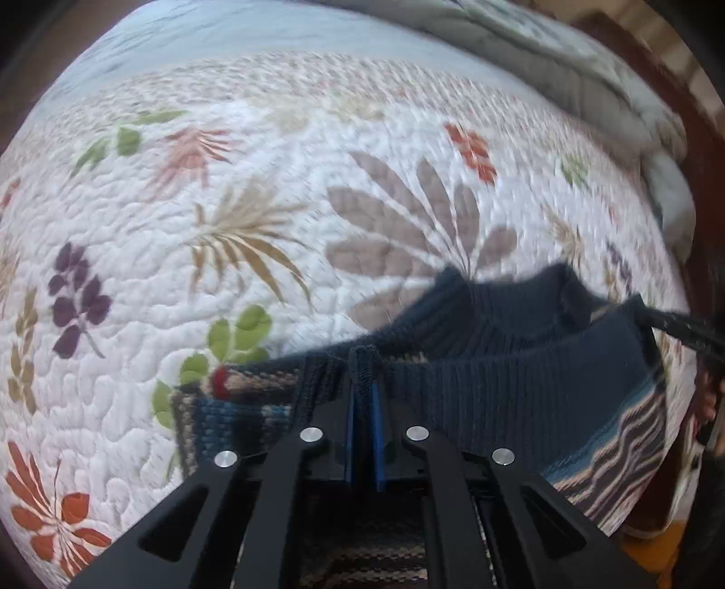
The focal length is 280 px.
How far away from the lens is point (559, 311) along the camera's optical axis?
0.631 feet

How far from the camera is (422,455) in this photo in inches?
2.74

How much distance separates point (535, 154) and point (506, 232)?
207 mm

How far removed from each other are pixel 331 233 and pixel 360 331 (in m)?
0.07

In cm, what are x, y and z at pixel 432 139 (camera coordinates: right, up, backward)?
(7.4, 17.3, -24.3)

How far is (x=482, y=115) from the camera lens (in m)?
0.30

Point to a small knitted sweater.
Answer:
(498, 376)

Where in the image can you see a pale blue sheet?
(204, 36)

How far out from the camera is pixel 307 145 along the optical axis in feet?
0.66

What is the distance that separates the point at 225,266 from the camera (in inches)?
6.14

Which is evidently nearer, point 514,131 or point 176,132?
point 176,132

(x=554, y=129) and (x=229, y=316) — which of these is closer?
(x=229, y=316)

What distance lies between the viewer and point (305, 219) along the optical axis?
0.18 metres

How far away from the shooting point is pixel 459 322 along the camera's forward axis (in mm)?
169

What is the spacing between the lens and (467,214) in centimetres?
21.3

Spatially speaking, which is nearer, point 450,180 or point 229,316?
point 229,316

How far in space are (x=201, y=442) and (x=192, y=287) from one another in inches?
3.58

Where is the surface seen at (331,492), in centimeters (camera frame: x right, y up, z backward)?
(-0.8, -5.1, -6.5)

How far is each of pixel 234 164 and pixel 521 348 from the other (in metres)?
0.25
